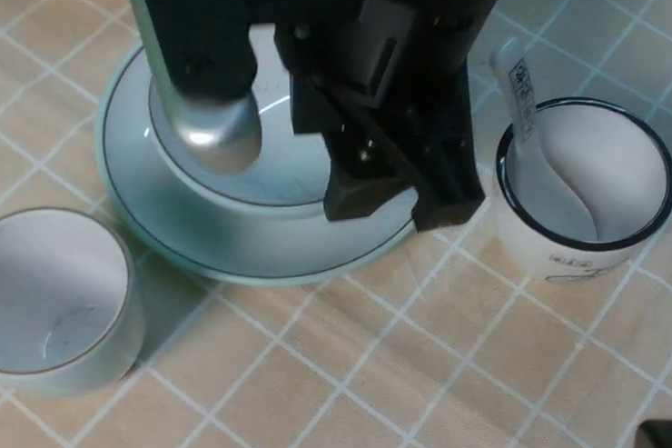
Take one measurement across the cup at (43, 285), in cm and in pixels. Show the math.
Real size: about 7.5 cm
Opposite edges: (43, 207), (43, 393)
Size in pixels = 393 - 207 = 186 px
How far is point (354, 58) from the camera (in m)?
0.268
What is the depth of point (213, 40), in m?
0.229
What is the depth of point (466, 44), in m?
0.272
